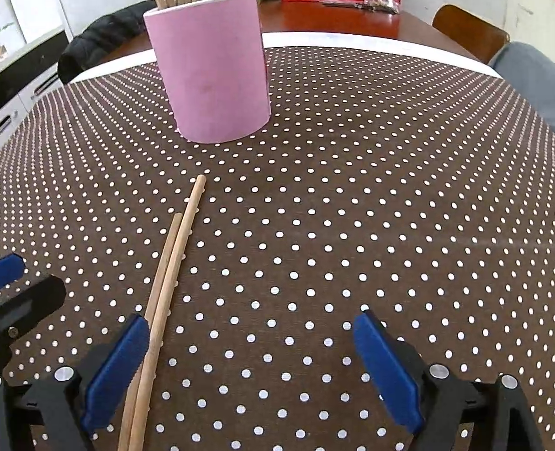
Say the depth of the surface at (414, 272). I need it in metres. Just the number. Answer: 0.133
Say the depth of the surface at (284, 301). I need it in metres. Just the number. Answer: 0.128
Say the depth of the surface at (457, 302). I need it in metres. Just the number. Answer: 0.121
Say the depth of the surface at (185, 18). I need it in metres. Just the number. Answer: 0.129
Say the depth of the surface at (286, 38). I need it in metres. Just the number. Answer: 0.373
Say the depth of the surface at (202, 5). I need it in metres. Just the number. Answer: 0.124
